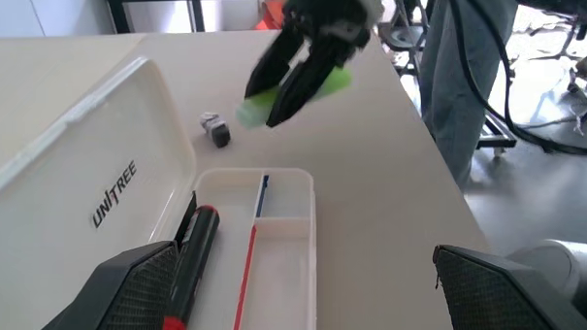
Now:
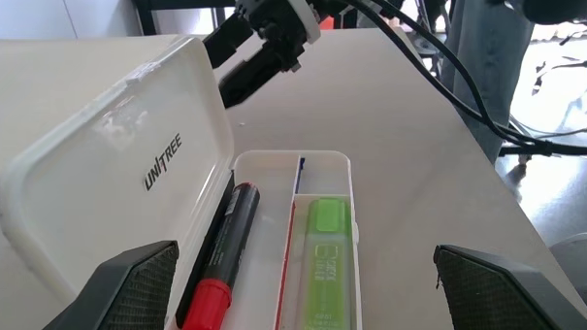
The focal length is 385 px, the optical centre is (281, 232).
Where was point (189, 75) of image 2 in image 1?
[142, 100]
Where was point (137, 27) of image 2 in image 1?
[109, 21]
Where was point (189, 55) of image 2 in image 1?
[140, 83]
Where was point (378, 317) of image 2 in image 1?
out of view
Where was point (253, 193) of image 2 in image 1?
[212, 217]
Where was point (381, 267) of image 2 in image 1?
[341, 292]
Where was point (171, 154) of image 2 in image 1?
[124, 185]
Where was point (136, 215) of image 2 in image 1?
[79, 261]
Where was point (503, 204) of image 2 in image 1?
[463, 222]
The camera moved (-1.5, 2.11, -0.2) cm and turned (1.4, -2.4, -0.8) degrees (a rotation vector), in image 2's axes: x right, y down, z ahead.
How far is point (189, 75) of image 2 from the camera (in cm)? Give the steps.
Same point in image 1: (142, 100)
Lens distortion: small
Corrected for the turn = (142, 100) rotated by (-1.4, 2.4, 0.8) degrees = (163, 110)
Parallax in y = 110 - 75 = 35 px
Pixels from centre = 110 - 232 = -122 px
Depth = (focal length * move down - pixels from centre * move ahead) / parallax = (385 * 2.11 - (-122) * (-0.2)) / 35 = (812.35 - 24.4) / 35 = 787.95 / 35 = 22.5 cm
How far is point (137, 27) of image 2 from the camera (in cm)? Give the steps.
Same point in image 1: (109, 21)
Lens distortion: small
Corrected for the turn = (109, 21) rotated by (-1.4, 2.4, 0.8) degrees = (133, 34)
Parallax in y = 34 - 27 = 7 px, too small to triangulate
Depth ≈ 102.5 cm
